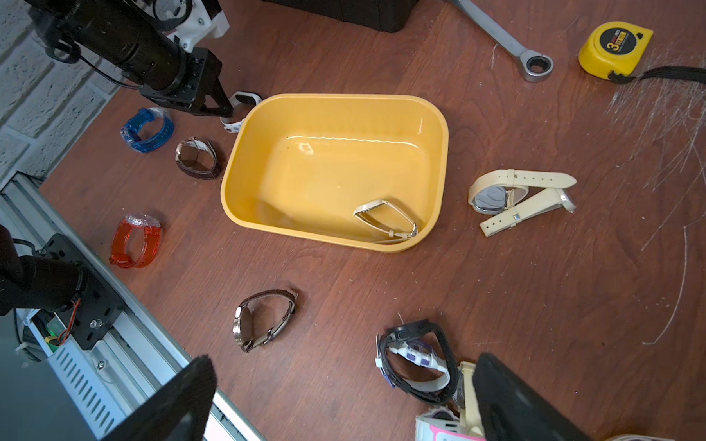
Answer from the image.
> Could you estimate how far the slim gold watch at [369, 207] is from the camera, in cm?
Approx. 31.3 cm
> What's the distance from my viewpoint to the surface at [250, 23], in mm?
Approx. 463 mm
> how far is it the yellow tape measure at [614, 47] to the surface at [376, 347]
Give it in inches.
Approx. 15.8 in
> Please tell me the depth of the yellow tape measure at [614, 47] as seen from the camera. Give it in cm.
Approx. 30.1 cm
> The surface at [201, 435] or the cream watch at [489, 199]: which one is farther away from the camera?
The cream watch at [489, 199]
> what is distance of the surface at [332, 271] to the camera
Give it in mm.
Approx. 311 mm
